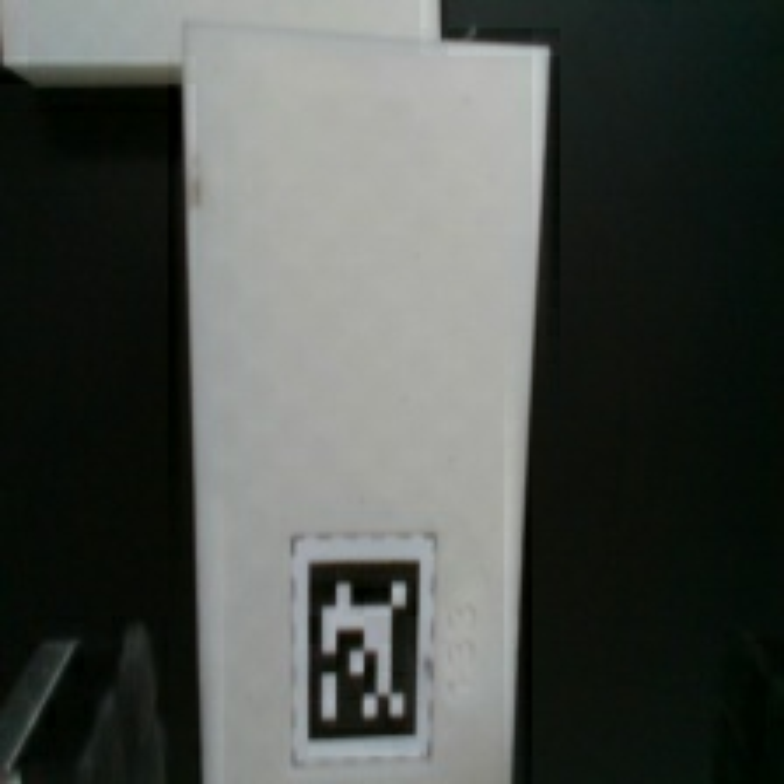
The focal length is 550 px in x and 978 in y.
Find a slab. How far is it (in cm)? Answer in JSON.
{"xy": [369, 351], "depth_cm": 9.0}
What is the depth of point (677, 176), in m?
0.298
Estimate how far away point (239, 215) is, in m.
0.085
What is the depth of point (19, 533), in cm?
24.5
